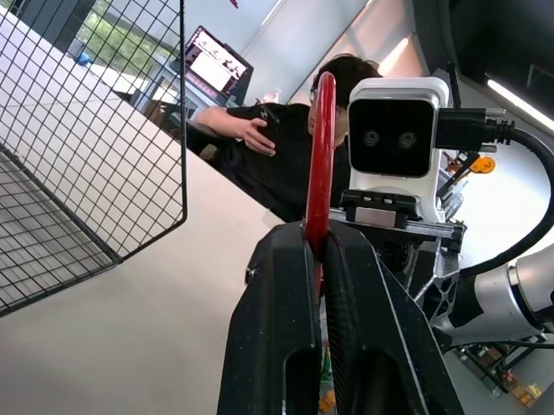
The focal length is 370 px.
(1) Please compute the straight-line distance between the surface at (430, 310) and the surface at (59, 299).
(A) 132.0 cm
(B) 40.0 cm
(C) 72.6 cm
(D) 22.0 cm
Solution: D
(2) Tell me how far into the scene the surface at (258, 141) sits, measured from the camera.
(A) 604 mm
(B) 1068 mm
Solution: B
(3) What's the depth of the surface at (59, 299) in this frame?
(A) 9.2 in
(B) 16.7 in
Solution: A
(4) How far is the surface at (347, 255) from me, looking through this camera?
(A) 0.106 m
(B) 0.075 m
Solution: B
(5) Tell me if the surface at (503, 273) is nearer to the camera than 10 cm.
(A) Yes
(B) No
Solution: B
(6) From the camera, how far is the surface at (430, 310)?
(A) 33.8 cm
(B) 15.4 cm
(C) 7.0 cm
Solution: B
